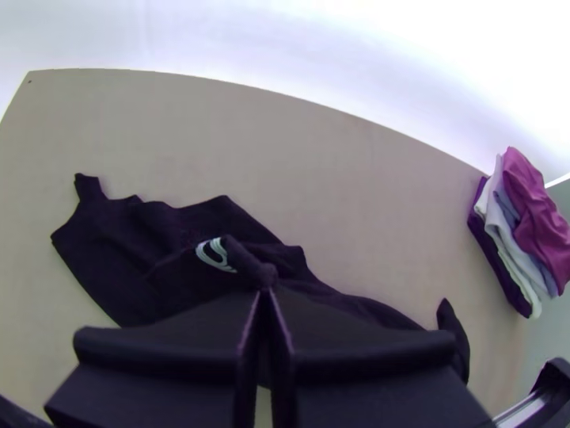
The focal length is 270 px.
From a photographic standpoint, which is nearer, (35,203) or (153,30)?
(35,203)

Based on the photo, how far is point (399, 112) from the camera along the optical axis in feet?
1.54

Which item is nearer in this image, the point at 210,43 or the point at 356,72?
the point at 210,43

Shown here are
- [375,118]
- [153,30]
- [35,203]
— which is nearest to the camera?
[35,203]

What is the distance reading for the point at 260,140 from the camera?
0.35m

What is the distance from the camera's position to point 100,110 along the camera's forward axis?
296 mm

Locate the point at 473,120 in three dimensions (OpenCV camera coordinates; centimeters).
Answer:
(40.9, -19.9, 45.8)

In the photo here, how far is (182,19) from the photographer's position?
29.7 cm

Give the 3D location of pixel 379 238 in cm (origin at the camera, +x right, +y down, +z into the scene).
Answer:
(13.5, 3.4, 37.2)

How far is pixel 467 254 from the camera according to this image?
1.418 ft

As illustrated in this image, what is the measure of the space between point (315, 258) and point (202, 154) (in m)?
0.19

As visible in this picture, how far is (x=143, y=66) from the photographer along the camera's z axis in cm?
36.3

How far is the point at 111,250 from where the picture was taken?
255 mm

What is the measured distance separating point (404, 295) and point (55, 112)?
581mm

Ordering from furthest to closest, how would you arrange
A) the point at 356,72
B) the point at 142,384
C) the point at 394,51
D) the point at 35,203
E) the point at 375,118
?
the point at 375,118 > the point at 356,72 > the point at 394,51 > the point at 35,203 > the point at 142,384

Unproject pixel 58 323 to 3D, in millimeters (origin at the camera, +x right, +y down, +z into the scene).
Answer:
(-260, 128, 216)

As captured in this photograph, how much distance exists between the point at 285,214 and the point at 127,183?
0.649ft

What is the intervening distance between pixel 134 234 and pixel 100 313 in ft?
0.33

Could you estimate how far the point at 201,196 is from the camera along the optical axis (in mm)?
311

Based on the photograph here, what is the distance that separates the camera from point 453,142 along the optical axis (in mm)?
525

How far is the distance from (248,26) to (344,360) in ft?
1.34

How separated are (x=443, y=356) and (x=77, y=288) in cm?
33.5

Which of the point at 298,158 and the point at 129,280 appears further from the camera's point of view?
the point at 298,158
